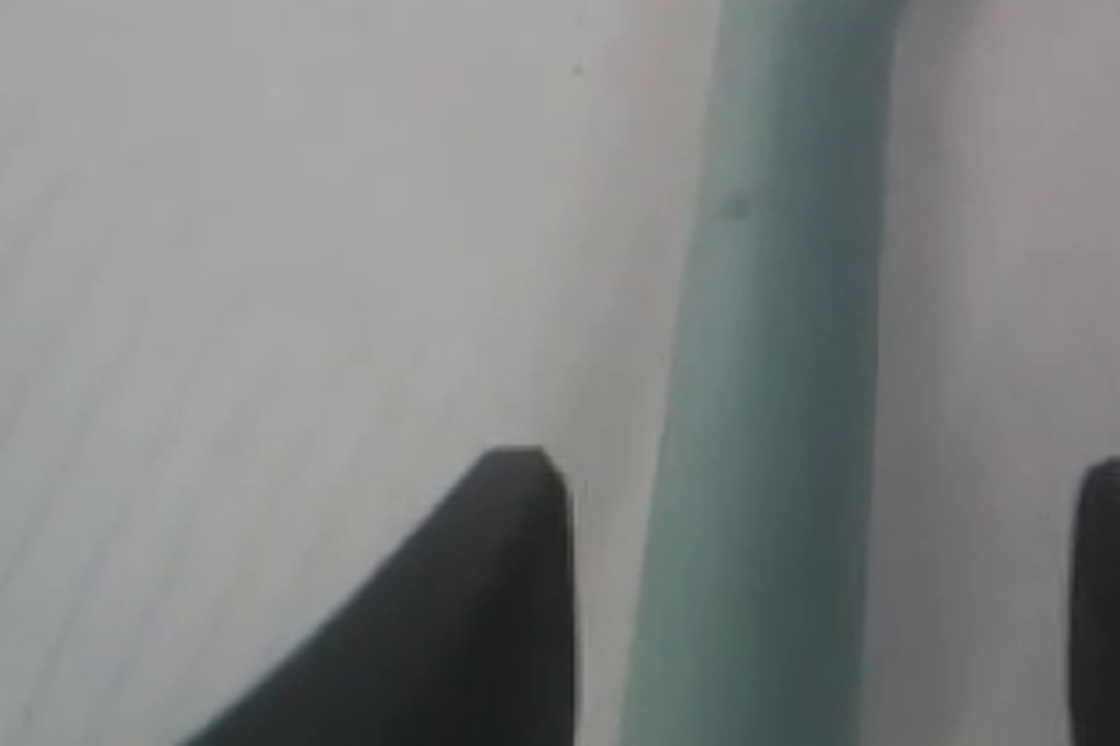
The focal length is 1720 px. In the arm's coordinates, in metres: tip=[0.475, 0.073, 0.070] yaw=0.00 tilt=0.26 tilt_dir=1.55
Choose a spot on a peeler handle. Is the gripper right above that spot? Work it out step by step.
Peeler handle: pixel (740, 719)
Spot straight below the gripper: (823, 432)
Gap right in the image ≈ -0.007 m
Gap up in the image ≈ -0.027 m
Image right, in the arm's axes = (cos(yaw), sin(yaw)) = (cos(0.00), sin(0.00)) = (1.000, 0.000)
Image up, in the arm's axes = (-sin(yaw), cos(yaw)) = (0.000, 1.000)
Move = gap right × image right + gap up × image up = -0.007 × (1.000, 0.000) + (-0.027) × (0.000, 1.000) = (-0.007, -0.027) m
New position = tip + move = (0.475, 0.073) + (-0.007, -0.027) = (0.468, 0.046) m
Distance to move = √((-0.007)² + (-0.027)²) = 0.028 m
Lined up (within 0.02 m)? 0.028 ≥ 0.02, so no
